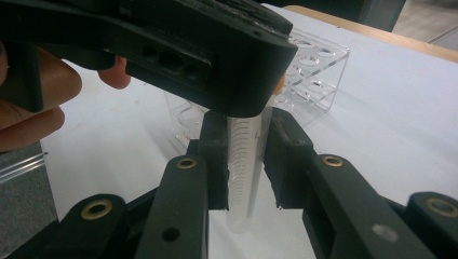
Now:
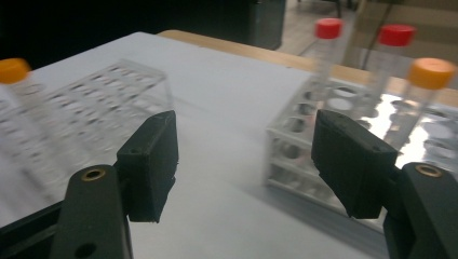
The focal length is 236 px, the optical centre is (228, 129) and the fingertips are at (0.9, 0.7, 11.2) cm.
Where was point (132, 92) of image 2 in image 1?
[313, 66]
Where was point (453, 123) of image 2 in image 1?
out of view
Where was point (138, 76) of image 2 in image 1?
[314, 48]
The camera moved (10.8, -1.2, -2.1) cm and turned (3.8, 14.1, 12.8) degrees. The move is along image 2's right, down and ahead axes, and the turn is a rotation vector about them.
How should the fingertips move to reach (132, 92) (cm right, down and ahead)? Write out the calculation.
In image 1: (313, 66)
Lens distortion: small
With the camera's turn undone = (313, 66) rotated by (-3.8, -14.1, -12.8) degrees = (238, 75)
Disparity in x = 238 - 132 = 106 px
Pixels from centre = 238 - 228 = 10 px
Depth = (focal length * move right - pixels from centre * move ahead) / disparity = (236 * 10.8 - 10 * (-2.1)) / 106 = (2548.8 - (-21)) / 106 = 2569.8 / 106 = 24.2 cm
Right of the camera ≈ -10.0 cm
Down from the camera ≈ -3.8 cm
Offset = (right, down, depth) - fingertips = (-10.0, -3.8, 24.2) - (0.9, 0.7, 11.2) = (-10.9, -4.5, 13.0) cm
If I closed now, would that point be between the fingertips? no
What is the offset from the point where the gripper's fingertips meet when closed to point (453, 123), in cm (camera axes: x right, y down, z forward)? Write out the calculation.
In image 1: out of view, so can't triangulate
Estimated depth ≈ 18.1 cm
Right of the camera ≈ 17.4 cm
Down from the camera ≈ -0.4 cm
Offset = (right, down, depth) - fingertips = (17.4, -0.4, 18.1) - (0.9, 0.7, 11.2) = (16.5, -1.1, 6.9) cm
If I closed now, would that point be between the fingertips? no
